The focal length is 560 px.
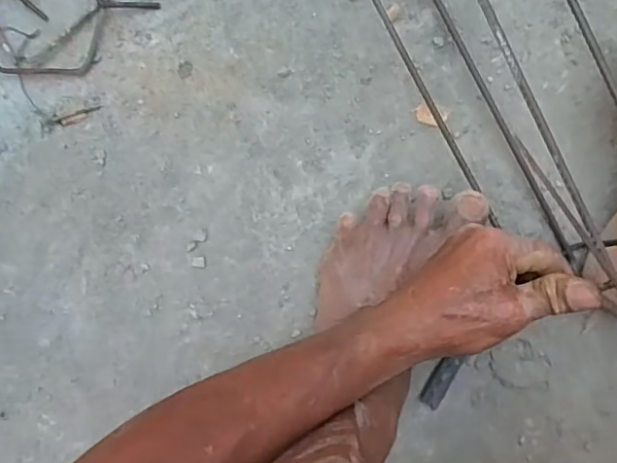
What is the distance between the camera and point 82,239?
47.7 cm

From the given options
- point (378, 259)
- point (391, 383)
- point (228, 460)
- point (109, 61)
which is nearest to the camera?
point (228, 460)

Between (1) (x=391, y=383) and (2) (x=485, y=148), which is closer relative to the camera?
(1) (x=391, y=383)

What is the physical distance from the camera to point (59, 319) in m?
0.483

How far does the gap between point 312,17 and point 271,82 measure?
0.060m

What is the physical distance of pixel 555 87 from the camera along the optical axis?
0.432m

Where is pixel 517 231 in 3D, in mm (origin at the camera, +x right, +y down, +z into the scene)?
(164, 0, 439)

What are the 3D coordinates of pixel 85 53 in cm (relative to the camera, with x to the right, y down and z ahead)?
(-18.7, -14.8, 46.5)

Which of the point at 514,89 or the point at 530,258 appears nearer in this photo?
the point at 530,258

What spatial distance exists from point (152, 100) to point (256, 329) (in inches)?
8.20

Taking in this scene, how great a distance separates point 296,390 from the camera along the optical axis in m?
0.292

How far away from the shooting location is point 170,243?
47.0 cm

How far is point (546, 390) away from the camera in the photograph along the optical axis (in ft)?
1.474

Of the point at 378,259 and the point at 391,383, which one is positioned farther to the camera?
the point at 378,259

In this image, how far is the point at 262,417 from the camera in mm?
282

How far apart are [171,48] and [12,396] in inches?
12.98

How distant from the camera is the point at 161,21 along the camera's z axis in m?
0.460

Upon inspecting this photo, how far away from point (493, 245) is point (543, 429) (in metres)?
0.209

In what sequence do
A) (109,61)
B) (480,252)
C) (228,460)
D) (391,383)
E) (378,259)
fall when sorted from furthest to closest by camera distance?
(109,61), (378,259), (391,383), (480,252), (228,460)

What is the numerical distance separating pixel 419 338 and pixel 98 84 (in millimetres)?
335

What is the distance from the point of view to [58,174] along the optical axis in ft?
1.559

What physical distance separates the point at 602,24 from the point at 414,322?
0.939ft

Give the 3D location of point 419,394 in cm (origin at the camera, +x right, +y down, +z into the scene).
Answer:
(9.0, 13.2, 45.6)
